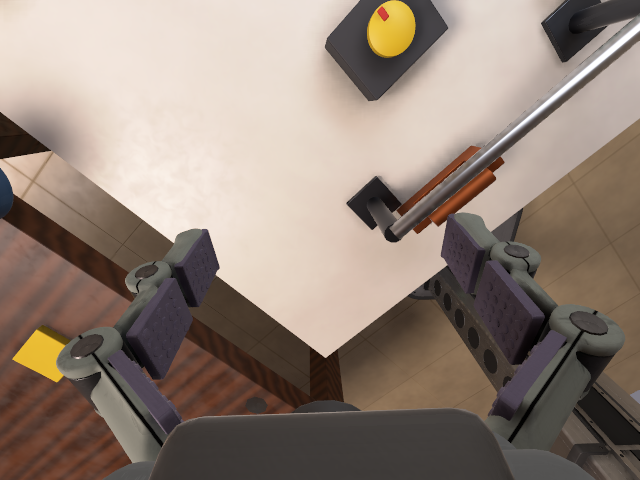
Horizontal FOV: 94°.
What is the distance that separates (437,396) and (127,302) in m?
1.839

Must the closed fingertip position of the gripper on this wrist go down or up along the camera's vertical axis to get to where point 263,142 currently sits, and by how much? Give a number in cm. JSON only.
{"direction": "up", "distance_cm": 15.7}

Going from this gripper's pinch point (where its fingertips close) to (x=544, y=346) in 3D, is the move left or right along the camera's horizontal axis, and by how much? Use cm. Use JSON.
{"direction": "right", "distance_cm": 5.2}

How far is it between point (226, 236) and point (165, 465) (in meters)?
0.544

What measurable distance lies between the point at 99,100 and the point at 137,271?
0.486 meters

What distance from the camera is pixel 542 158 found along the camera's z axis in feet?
1.672

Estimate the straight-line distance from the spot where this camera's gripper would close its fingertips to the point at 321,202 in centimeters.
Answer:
39.2

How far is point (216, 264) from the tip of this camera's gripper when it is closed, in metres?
0.054

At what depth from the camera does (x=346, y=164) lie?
0.502m

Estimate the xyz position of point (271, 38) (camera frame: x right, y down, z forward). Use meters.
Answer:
(-0.069, -0.287, 0.427)

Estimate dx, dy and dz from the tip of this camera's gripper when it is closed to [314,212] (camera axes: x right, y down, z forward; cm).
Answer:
(-1.3, -4.9, 39.3)

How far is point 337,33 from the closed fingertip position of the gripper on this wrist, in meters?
0.352

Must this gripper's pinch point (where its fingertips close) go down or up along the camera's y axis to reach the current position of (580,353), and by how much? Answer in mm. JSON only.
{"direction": "down", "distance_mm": 28}

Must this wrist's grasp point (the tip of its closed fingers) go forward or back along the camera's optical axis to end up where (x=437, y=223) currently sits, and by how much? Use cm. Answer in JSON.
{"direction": "forward", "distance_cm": 30.0}

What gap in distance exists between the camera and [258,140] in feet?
1.580

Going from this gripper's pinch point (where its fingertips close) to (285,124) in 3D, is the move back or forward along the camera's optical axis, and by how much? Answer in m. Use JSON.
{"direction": "forward", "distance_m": 0.333}

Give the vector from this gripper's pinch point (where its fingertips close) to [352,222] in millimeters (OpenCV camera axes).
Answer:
(55, -32, 404)

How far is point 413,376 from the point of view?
173.0 cm

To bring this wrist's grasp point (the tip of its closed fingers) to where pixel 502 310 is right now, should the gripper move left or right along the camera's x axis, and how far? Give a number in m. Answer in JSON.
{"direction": "right", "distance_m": 0.055}

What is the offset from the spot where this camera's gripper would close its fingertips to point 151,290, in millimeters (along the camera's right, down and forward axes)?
(-60, 17, -39)
